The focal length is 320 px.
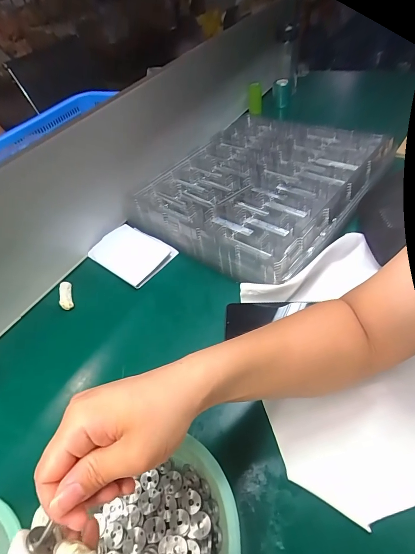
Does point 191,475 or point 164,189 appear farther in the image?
point 164,189

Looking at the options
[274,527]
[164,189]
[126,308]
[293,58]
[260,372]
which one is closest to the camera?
[260,372]

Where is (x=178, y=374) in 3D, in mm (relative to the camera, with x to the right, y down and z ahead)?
(-22, 75, 247)

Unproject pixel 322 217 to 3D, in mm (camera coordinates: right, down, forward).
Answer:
(191, -98, 526)

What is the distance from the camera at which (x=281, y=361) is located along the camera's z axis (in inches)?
11.90

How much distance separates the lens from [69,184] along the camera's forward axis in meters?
0.57

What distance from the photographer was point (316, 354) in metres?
0.32

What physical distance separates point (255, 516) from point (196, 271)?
0.35 metres

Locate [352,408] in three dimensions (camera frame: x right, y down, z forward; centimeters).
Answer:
(17.3, 15.6, 37.8)

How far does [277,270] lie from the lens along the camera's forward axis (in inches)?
18.65

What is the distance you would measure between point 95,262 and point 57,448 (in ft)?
1.52

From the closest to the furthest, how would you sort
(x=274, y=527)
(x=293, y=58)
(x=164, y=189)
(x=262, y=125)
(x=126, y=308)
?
(x=274, y=527) < (x=126, y=308) < (x=164, y=189) < (x=262, y=125) < (x=293, y=58)

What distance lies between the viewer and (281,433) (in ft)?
1.20

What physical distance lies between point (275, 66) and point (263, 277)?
854mm

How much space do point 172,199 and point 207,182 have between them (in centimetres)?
8.6

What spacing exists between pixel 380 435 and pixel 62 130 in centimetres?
61.4

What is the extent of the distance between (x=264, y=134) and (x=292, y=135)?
75mm

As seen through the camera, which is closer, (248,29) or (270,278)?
(270,278)

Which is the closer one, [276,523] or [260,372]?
[260,372]

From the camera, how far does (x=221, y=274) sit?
1.781 feet

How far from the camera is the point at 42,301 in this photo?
581 millimetres

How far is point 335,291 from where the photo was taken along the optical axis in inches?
18.94

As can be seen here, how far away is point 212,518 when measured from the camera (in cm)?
31.8
